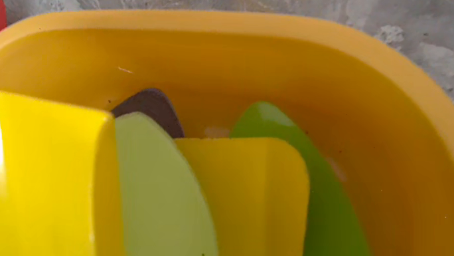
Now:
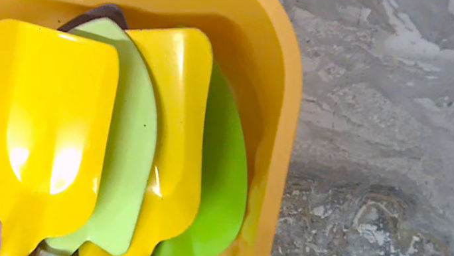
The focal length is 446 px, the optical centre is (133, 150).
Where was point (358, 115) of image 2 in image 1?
out of view
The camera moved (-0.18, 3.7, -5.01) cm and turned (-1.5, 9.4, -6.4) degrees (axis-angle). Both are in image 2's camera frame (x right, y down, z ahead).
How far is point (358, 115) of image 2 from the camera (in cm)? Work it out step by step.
In image 1: out of view, so can't triangulate
Estimated depth ~ 20.7 cm
